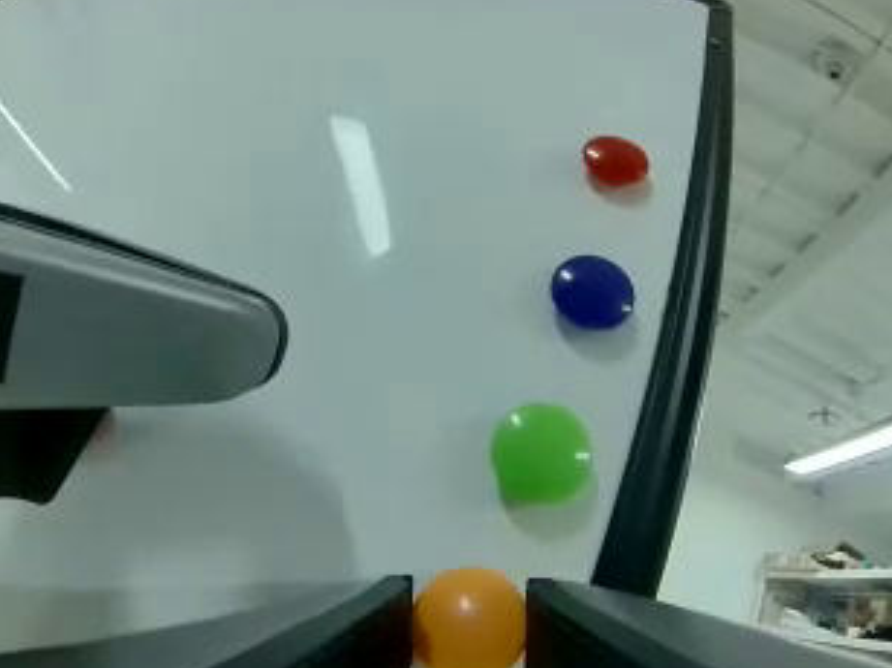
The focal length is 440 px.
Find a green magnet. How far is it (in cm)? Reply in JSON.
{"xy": [544, 457], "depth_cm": 11.7}
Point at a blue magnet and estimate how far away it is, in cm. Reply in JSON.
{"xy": [594, 291], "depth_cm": 14.1}
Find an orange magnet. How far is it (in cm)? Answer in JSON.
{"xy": [469, 622], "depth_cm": 9.9}
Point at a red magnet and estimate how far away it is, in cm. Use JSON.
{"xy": [617, 161], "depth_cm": 16.9}
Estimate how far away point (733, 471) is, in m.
2.830
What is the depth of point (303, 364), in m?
0.138
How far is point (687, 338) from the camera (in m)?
0.143
